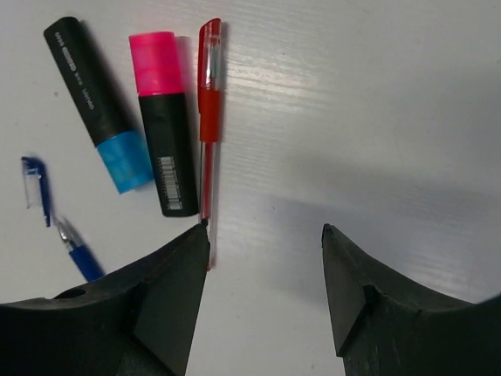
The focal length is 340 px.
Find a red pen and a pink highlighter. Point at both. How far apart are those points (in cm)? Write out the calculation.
Red pen: at (207, 131), depth ≈ 19.5 cm
Pink highlighter: at (162, 122), depth ≈ 19.1 cm
Gap in the image plane ≈ 2.5 cm
Depth gap = 19.5 - 19.1 = 0.4 cm
Distance = sqrt(gap in the image plane^2 + depth gap^2) = sqrt(2.5^2 + 0.4^2) = 2.5 cm
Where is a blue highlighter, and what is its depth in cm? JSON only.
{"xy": [99, 102], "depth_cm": 19.7}
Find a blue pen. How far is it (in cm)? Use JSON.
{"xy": [85, 261], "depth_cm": 23.9}
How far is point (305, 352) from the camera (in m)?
0.225
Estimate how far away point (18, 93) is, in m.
0.223
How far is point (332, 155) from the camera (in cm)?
19.0
